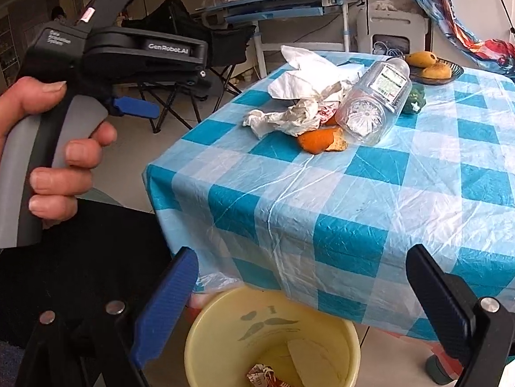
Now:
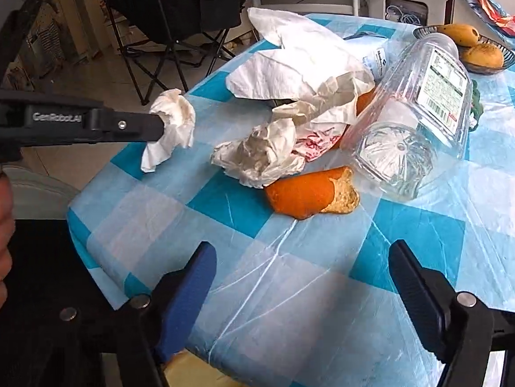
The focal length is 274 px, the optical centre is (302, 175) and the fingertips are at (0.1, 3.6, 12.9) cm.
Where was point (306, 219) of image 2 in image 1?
[319, 154]
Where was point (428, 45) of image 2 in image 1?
[383, 63]
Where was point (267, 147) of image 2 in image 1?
[305, 110]
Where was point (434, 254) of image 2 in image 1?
[391, 166]
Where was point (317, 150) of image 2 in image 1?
[325, 116]
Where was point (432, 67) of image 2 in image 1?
[382, 73]
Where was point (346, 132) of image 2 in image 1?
[339, 107]
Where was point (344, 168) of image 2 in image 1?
[338, 127]
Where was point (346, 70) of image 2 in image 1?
[337, 81]
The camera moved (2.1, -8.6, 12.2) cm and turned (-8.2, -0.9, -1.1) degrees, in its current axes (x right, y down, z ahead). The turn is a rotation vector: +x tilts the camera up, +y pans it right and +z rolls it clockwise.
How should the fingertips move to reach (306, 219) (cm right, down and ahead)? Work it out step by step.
Same point in image 1: (319, 154)
Lens distortion: small
Corrected for the turn = (319, 154) rotated by (8.2, 0.9, 1.1) degrees = (325, 114)
Disparity in y = 114 − 219 = -105 px
Pixels from centre = 114 − 175 = -61 px
Depth = (focal length × move down − pixels from centre × move ahead) ÷ disparity = (274 × (-8.6) − (-61) × 12.2) ÷ (-105) = (-2356.4 − (-744.2)) ÷ (-105) = -1612.2 ÷ (-105) = 15.4 cm
Right of the camera = (x − centre x) × depth ÷ focal length = (306 − 302) × 15.4 ÷ 274 = 0.2 cm
Down from the camera = (y − centre y) × depth ÷ focal length = (219 − 175) × 15.4 ÷ 274 = 2.5 cm
Offset = (right, down, depth) − fingertips = (0.2, 2.5, 15.4) − (0.1, 3.6, 12.9) = (0.1, -1.1, 2.5) cm
Would closing now pinch that exact spot? no
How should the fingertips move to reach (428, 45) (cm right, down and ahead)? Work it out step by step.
Same point in image 1: (383, 63)
Lens distortion: too large to triangulate
Depth ≈ 15.3 cm
Right of the camera ≈ 8.4 cm
Down from the camera ≈ -8.7 cm
Offset = (right, down, depth) − fingertips = (8.4, -8.7, 15.3) − (0.1, 3.6, 12.9) = (8.3, -12.3, 2.4) cm
Would closing now pinch that exact spot? no
